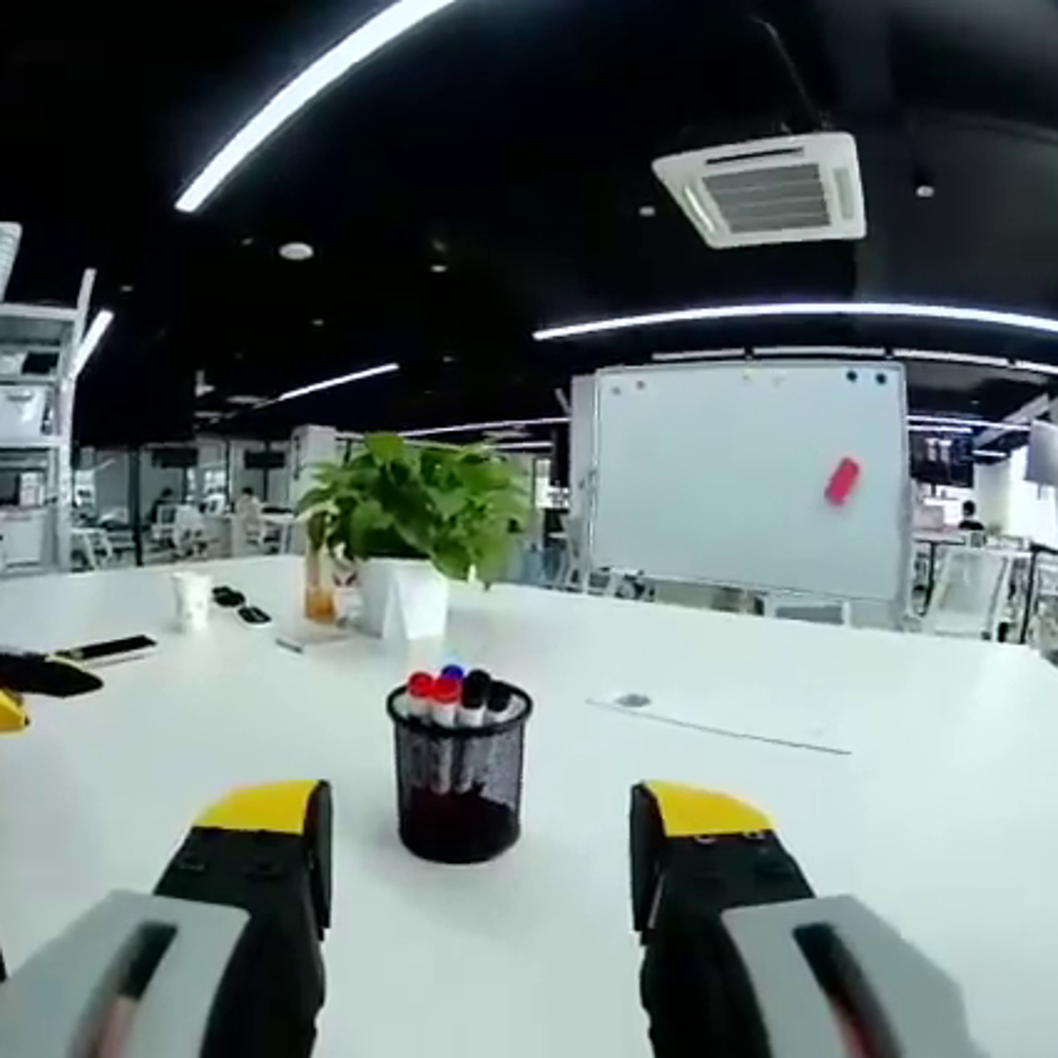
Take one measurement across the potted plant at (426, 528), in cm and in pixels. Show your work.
Real size ~ 25.1 cm
Opposite edges: (367, 439), (459, 578)
Apparent size = sqrt((459 - 367)**2 + (578 - 439)**2) = 167 px
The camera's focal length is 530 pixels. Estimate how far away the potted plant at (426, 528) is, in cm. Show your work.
Distance = focal length * real size / apparent size = 530 * 25.1 / 167 = 79.7 cm
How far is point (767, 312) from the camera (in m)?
3.176
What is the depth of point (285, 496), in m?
5.484
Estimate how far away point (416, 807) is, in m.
0.291
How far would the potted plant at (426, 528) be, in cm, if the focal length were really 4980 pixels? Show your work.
Distance = focal length * real size / apparent size = 4980 * 25.1 / 167 = 748.5 cm
